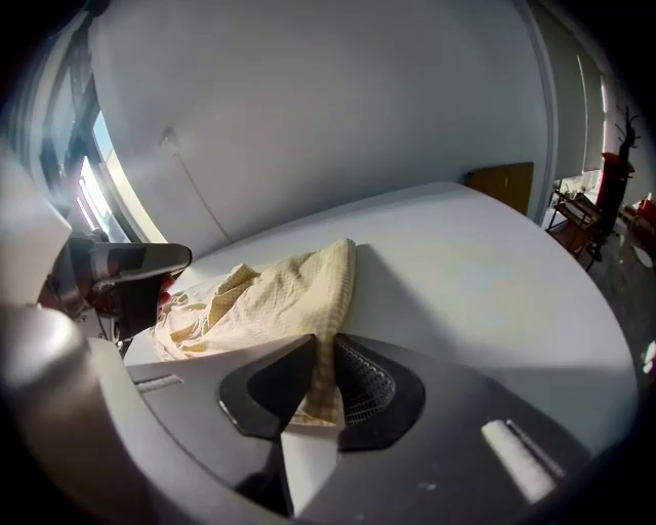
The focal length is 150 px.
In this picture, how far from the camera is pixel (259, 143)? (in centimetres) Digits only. 41.6
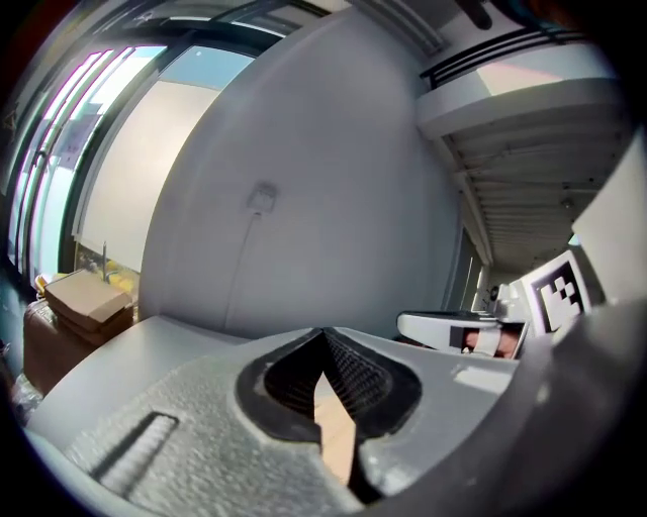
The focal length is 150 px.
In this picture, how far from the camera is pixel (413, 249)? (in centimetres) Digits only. 98.0
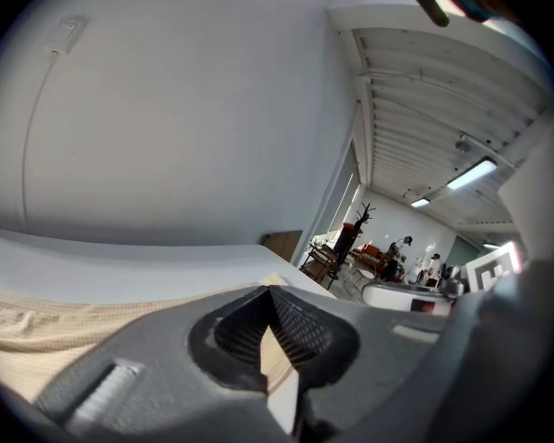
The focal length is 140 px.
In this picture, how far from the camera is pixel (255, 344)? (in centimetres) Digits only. 8.3
